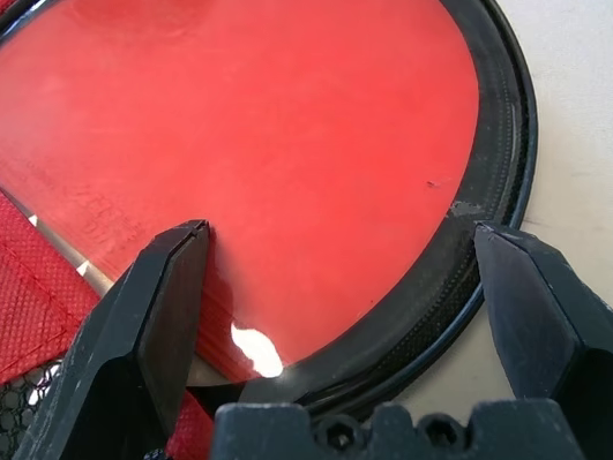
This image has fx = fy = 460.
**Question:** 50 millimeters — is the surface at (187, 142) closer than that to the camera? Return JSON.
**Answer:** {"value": false}

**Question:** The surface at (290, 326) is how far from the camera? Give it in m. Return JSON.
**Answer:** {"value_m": 0.114}

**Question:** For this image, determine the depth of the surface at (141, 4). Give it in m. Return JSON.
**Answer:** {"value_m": 0.152}

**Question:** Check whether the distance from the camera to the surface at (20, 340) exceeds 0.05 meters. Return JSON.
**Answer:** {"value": true}

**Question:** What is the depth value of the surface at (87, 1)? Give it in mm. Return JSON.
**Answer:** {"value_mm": 153}

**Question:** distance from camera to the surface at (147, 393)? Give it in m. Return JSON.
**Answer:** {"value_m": 0.076}

